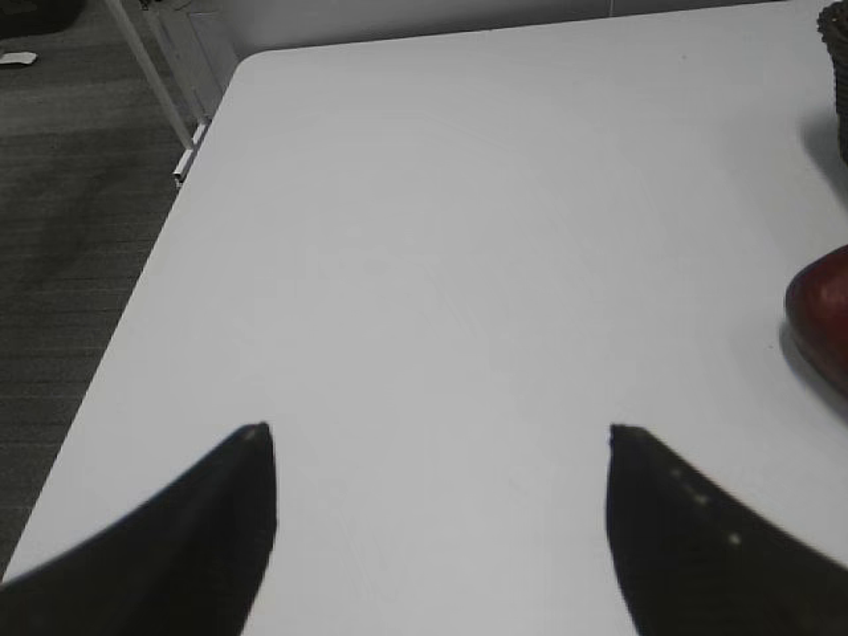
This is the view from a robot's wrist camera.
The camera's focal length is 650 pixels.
To line up with the dark red fruit at (822, 312), the gripper must shift right.
Looking down the gripper's axis, the fingertips are behind the dark red fruit at (822, 312) by 20 cm.
